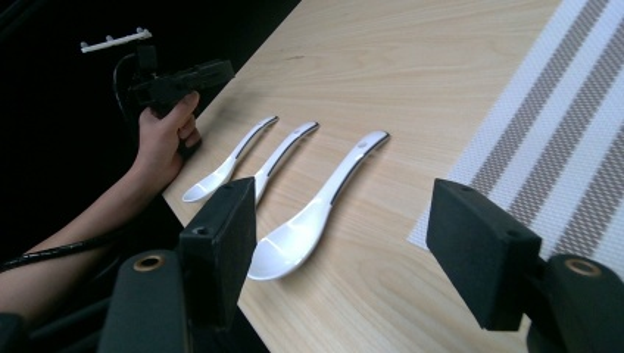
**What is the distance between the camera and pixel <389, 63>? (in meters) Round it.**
0.29

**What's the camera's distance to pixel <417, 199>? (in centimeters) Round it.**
18

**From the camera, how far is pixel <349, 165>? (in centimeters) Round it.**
22

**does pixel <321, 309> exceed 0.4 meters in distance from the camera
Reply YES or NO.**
NO

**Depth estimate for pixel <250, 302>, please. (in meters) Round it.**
0.21

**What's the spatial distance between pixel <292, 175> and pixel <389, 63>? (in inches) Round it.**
5

